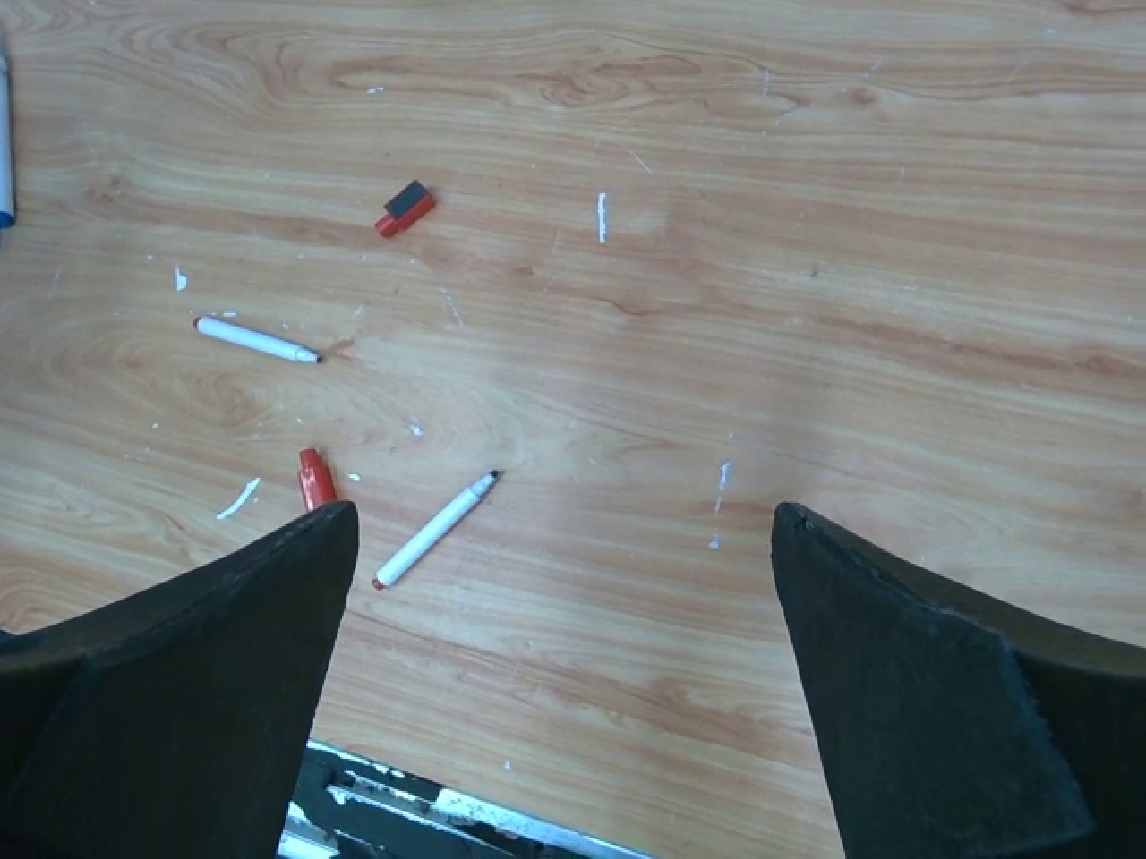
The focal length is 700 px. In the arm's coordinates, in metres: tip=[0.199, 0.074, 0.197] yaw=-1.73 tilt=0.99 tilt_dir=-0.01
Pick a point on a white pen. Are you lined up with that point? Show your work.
White pen: at (436, 528)
Going straight down, the gripper lands at: (639, 509)
Offset right in the picture ≈ -0.102 m
Offset up in the picture ≈ -0.010 m
Picture right, in the arm's axes = (cos(yaw), sin(yaw)) = (cos(-1.73), sin(-1.73)) = (-0.159, -0.987)
Picture up, in the arm's axes = (-sin(yaw), cos(yaw)) = (0.987, -0.159)
Move = offset right · picture right + offset up · picture up = -0.102 · (-0.159, -0.987) + (-0.010) · (0.987, -0.159) = (0.006, 0.102) m
New position = tip + move = (0.199, 0.074) + (0.006, 0.102) = (0.205, 0.176) m
Length of the move = √(0.006² + 0.102²) = 0.102 m
Lined up (within 0.02 m)? 0.102 ≥ 0.02, so no
